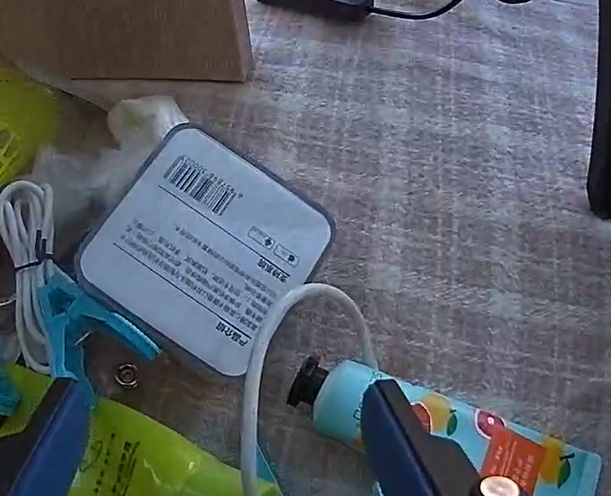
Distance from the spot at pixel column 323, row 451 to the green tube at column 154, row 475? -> ~2.3 inches
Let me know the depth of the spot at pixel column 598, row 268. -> ~7.5 inches
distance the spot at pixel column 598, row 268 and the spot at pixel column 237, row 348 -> ~5.7 inches
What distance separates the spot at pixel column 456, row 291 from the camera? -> ~7.6 inches
